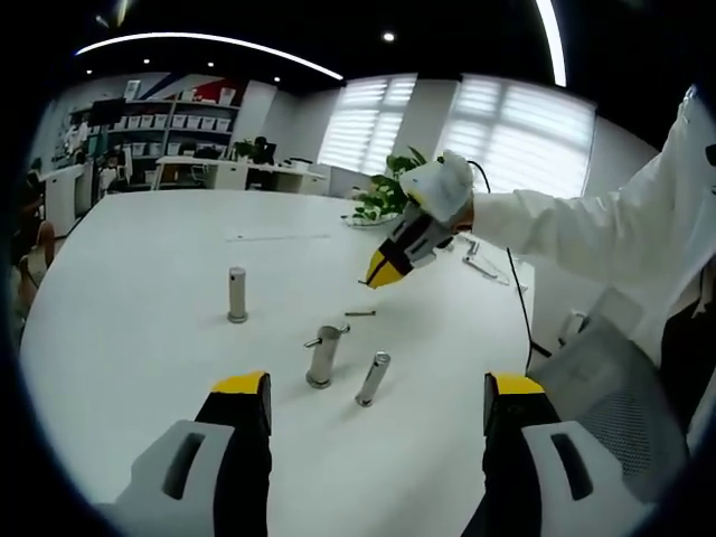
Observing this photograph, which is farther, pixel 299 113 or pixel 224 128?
pixel 299 113

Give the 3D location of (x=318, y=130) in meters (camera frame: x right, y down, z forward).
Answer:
(-1.067, -2.791, 3.955)

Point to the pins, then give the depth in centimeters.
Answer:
(324,355), 19.4 centimeters

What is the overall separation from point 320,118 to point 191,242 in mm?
4686

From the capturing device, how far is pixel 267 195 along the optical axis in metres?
0.950

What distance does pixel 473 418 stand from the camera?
215mm

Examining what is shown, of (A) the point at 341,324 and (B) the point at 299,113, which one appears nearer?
(A) the point at 341,324

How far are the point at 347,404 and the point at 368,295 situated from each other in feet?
0.744

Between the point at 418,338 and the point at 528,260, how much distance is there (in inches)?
85.54

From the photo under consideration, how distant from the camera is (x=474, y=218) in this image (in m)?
0.294

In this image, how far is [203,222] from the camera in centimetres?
47.7

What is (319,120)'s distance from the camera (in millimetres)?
3924

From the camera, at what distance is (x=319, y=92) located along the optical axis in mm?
3904

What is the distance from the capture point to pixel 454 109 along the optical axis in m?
2.238

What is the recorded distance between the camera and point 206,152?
7.907ft

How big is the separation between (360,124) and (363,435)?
3.998 meters

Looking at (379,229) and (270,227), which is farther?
(379,229)

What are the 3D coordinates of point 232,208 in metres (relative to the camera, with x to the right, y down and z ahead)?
(-0.445, -0.204, 0.637)
